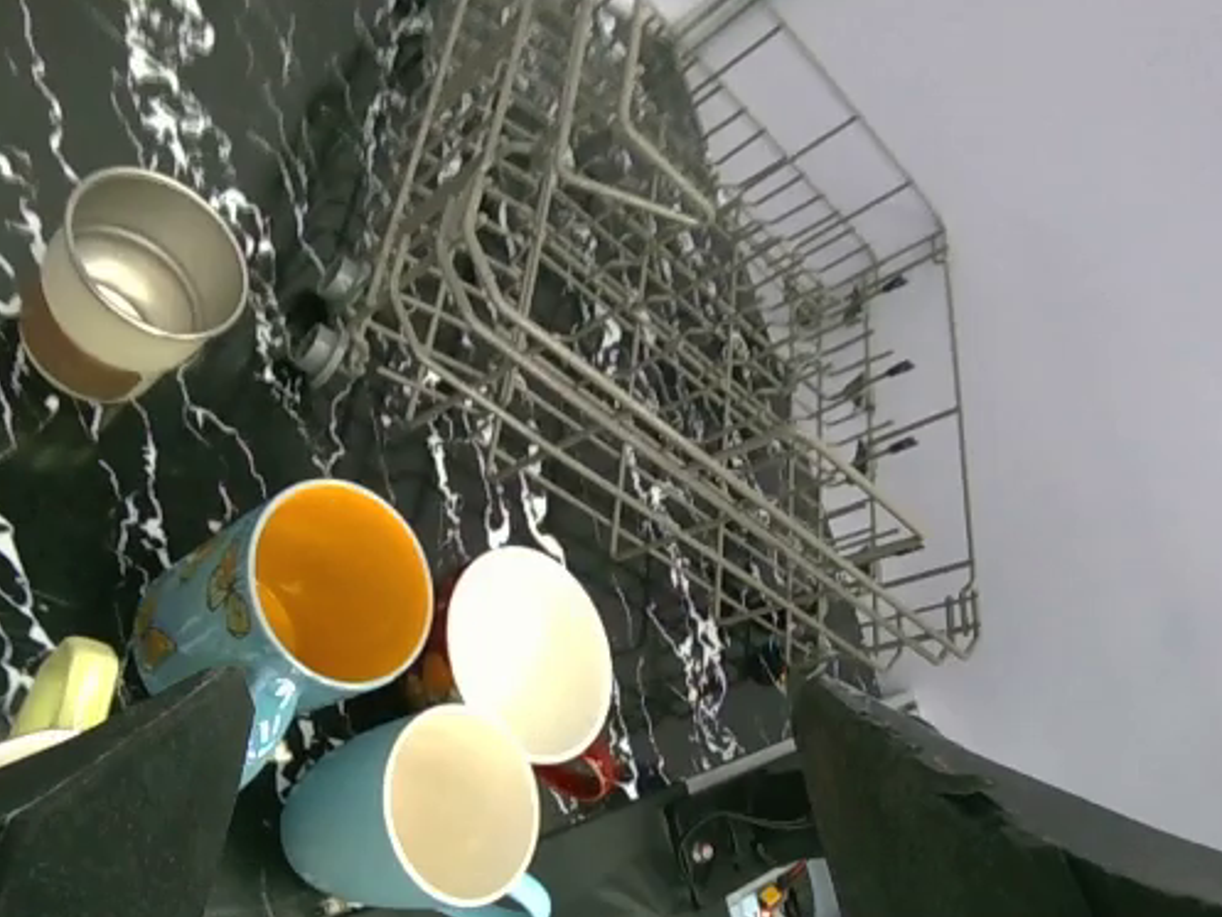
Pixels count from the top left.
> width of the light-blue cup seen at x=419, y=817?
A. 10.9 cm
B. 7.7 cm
A
